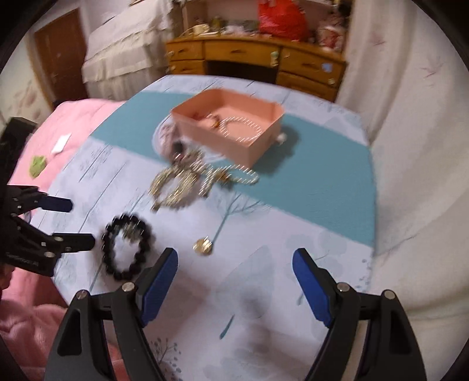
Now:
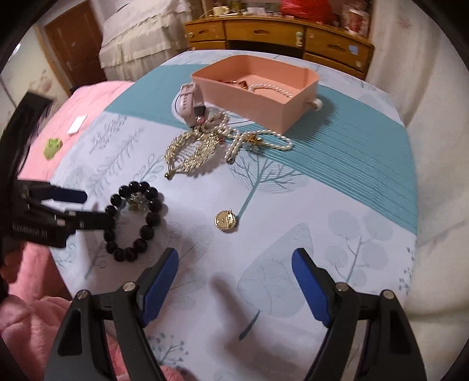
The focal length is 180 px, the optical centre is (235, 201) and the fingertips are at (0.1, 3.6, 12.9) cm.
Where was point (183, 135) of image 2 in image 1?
[165, 171]
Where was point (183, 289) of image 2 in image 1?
[171, 301]
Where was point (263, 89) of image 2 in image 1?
[235, 123]
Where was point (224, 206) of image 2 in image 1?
[201, 234]
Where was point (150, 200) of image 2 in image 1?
[141, 230]
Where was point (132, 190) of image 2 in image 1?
[125, 220]
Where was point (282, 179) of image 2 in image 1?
[248, 209]
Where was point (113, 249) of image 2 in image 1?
[112, 271]
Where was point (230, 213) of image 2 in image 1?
[207, 239]
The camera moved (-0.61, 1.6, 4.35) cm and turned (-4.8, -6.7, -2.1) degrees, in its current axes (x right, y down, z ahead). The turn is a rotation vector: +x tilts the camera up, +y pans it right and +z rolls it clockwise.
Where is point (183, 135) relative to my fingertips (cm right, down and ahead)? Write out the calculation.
Same point in image 1: (165, 171)
Lens distortion: too large to triangulate
Estimated depth ~ 21.8 cm
Right of the camera ~ -6.8 cm
Down from the camera ~ -8.7 cm
From the fingertips = (right, down, depth) - fingertips = (-6.8, -8.7, 21.8) - (0.1, 3.6, 12.9) = (-6.9, -12.3, 8.9) cm
Between the fingers? no
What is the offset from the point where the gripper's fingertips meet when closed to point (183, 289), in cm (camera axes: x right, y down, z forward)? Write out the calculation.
Same point in image 1: (171, 301)
Lens distortion: too large to triangulate
Estimated depth ~ 14.3 cm
Right of the camera ~ -4.6 cm
Down from the camera ~ 7.9 cm
From the fingertips = (right, down, depth) - fingertips = (-4.6, 7.9, 14.3) - (0.1, 3.6, 12.9) = (-4.7, 4.3, 1.4) cm
Between the fingers? no
